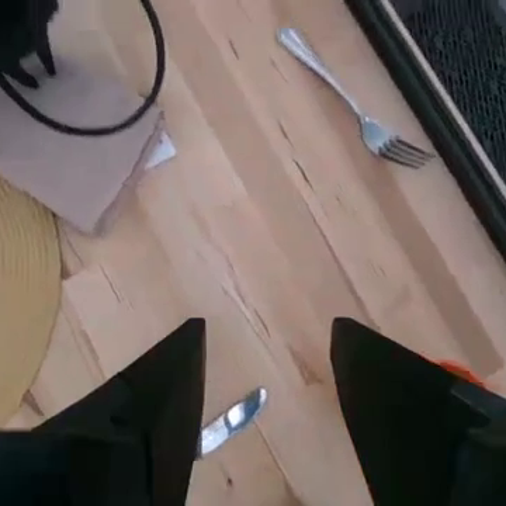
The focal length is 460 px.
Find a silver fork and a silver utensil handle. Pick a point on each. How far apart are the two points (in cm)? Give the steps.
Silver fork: pixel (385, 145), depth ~ 42.5 cm
Silver utensil handle: pixel (293, 40), depth ~ 43.6 cm
Offset across the image ~ 13.5 cm
Depth offset = 43.6 - 42.5 = 1.1 cm
Straight-line distance = sqrt(offset across the image**2 + depth offset**2) = sqrt(13.5**2 + 1.1**2) = 13.5 cm
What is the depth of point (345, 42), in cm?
44.3
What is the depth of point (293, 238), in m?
0.403
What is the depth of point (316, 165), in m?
0.417
